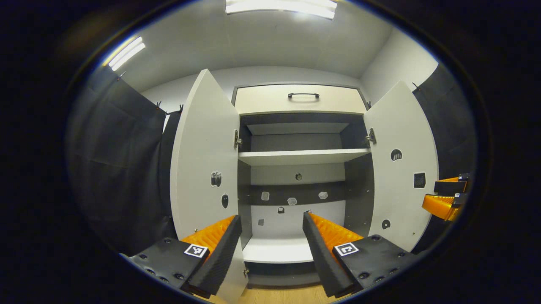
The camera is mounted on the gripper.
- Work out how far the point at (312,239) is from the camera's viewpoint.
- 8.8cm.
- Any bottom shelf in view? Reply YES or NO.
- YES.
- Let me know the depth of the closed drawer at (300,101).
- 47.7cm.
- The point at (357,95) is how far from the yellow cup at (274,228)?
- Can't see any yellow cup.
